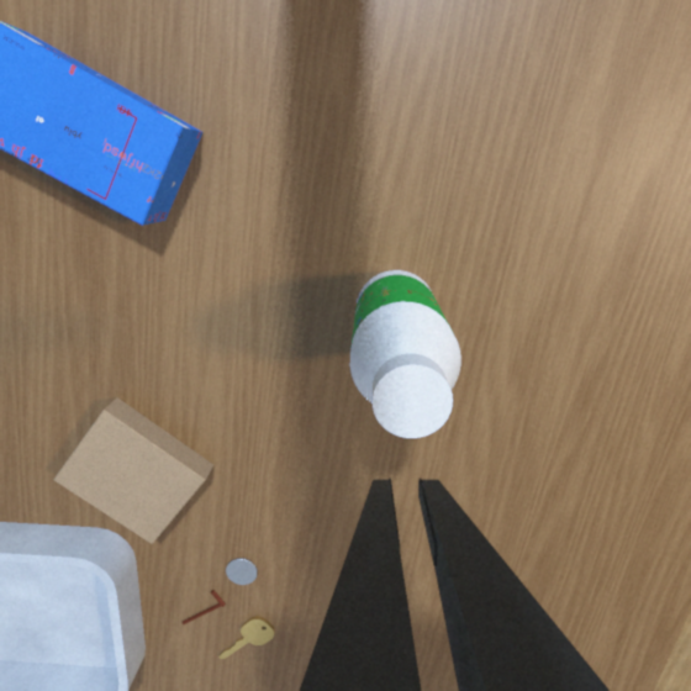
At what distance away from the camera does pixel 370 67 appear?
29.2 centimetres

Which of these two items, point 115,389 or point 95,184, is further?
point 115,389

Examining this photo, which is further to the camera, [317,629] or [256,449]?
[317,629]

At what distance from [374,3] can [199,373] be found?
0.795 ft

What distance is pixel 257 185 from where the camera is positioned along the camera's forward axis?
314 mm

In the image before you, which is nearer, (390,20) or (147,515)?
(390,20)

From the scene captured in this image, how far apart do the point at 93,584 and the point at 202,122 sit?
349 millimetres

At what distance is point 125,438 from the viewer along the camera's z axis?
0.348 m

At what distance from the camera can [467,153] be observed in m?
0.303

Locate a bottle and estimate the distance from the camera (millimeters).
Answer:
(404, 354), 205 millimeters

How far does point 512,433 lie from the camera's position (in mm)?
356

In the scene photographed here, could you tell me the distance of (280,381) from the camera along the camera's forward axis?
0.352m

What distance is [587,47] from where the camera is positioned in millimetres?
284

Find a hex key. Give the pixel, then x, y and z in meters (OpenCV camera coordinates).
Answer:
[207, 610], at (-0.107, 0.207, 0.412)

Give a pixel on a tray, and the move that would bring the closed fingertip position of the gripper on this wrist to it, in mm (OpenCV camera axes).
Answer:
(68, 610), offset (-234, 174, 285)

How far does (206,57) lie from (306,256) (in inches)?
4.82

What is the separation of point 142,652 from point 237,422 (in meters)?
0.222

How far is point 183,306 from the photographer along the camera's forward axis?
33.9cm

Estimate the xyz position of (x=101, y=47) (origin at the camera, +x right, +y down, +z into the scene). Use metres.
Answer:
(-0.136, -0.167, 0.295)

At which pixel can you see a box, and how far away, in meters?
(90,130), 0.275 meters

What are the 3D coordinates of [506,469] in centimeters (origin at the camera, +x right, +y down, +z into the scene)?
(11.1, 8.6, 36.5)

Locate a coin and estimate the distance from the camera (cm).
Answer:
(241, 570), 39.9 cm
